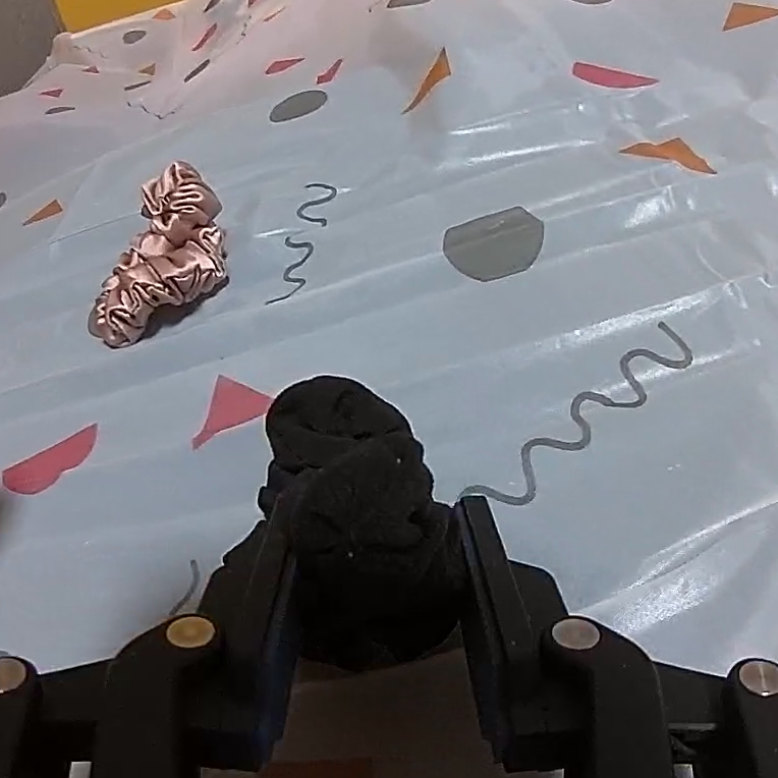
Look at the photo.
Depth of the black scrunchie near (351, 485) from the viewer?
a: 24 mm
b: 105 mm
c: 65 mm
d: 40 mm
b

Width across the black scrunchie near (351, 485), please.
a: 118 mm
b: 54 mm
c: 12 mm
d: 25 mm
d

